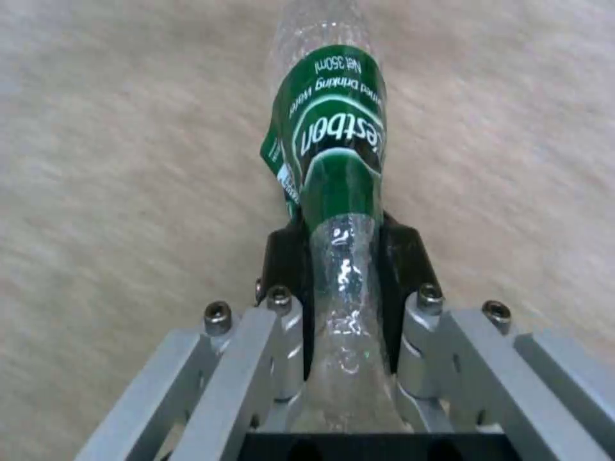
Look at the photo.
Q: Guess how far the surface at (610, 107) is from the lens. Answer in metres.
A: 0.200 m
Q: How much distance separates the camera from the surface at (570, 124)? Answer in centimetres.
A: 19.1 cm
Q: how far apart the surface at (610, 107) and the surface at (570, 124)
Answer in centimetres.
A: 3.6 cm
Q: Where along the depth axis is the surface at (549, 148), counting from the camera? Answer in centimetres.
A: 18.2 cm
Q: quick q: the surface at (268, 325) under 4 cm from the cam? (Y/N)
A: N
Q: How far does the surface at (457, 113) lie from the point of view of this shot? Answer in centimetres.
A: 18.8 cm
